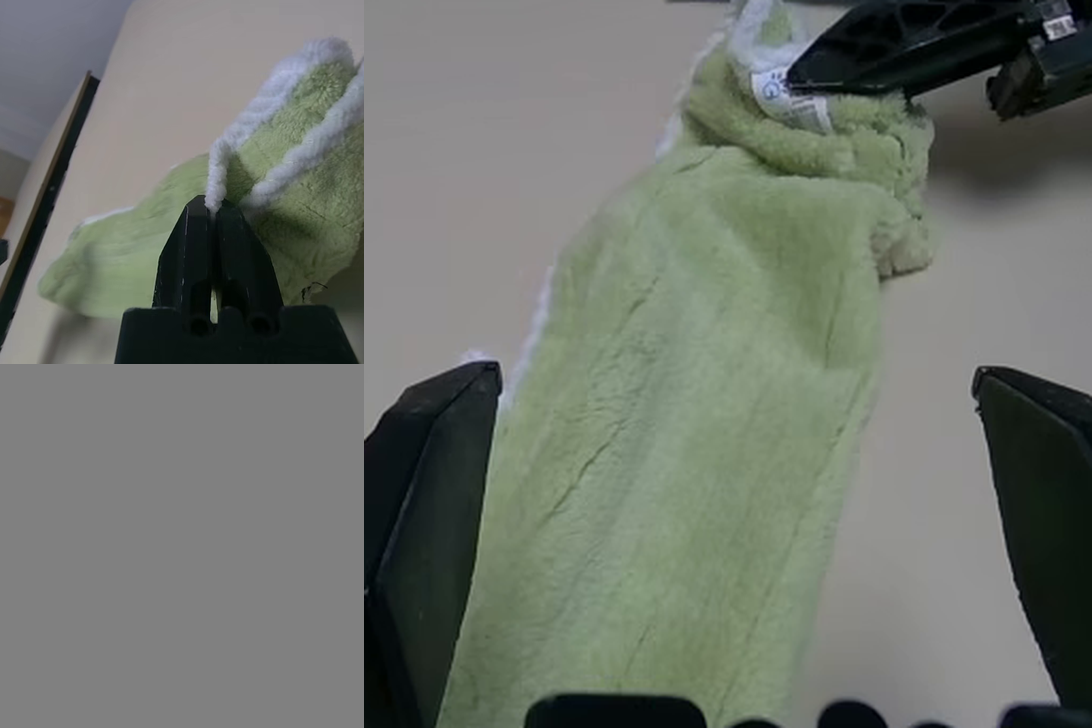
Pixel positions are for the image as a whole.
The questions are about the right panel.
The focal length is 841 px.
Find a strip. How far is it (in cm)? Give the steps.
Pixel: (697, 408)
Opposite edges: (514, 379), (845, 489)
Apparent span = √((845 − 514)² + (489 − 379)²) = 349 px
True span ≈ 10.9 cm
Distance = focal length × true span / apparent span = 841 × 10.9 / 349 = 26.3 cm
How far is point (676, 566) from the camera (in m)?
0.213
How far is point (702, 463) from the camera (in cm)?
23.0
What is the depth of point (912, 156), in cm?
30.2
